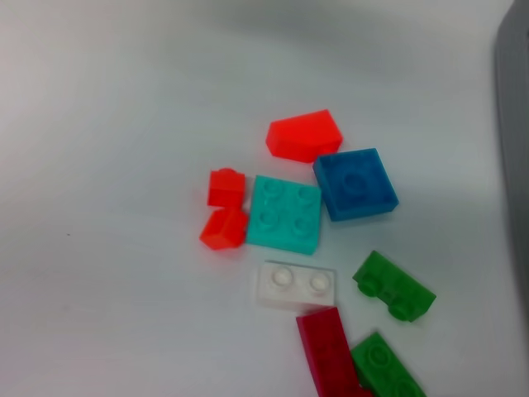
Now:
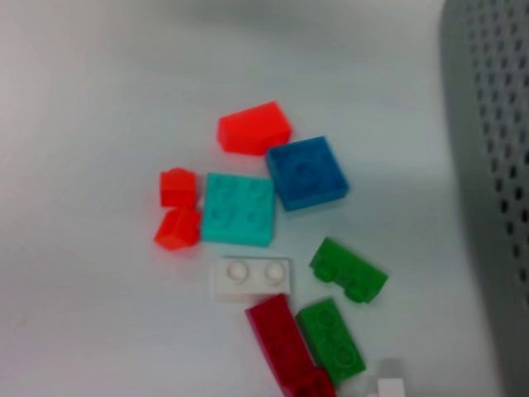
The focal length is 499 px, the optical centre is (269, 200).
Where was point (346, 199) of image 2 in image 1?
[393, 213]
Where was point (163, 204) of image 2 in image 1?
[209, 203]
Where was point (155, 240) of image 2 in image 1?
[201, 238]
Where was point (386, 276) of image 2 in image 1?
[433, 297]
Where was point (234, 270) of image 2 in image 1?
[278, 276]
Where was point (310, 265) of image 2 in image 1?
[354, 278]
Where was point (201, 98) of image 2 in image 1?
[251, 101]
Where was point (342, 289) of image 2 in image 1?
[386, 305]
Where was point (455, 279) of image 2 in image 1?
[501, 305]
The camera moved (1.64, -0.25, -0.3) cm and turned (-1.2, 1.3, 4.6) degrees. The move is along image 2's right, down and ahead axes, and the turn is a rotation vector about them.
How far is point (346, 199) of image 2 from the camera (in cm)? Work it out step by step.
Match in image 1: (393, 213)
Lens distortion: small
Without the rotation = (393, 213) rotated by (1.2, -1.3, -4.6) degrees = (381, 193)
Shift in x = 381 − 346 = 35 px
Pixels from centre = 381 − 269 = 112 px
Depth = (focal length × move right − pixels from centre × move ahead) / shift = (499 × 1.64 − 112 × (-0.3)) / 35 = (818.36 − (-33.6)) / 35 = 851.96 / 35 = 24.3 cm
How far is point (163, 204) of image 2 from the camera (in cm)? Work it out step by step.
Match in image 1: (209, 203)
Lens distortion: small
Without the rotation = (209, 203) rotated by (1.2, -1.3, -4.6) degrees = (198, 198)
Shift in x = 198 − 163 = 35 px
Pixels from centre = 198 − 269 = -71 px
Depth = (focal length × move right − pixels from centre × move ahead) / shift = (499 × 1.64 − (-71) × (-0.3)) / 35 = (818.36 − 21.3) / 35 = 797.06 / 35 = 22.8 cm
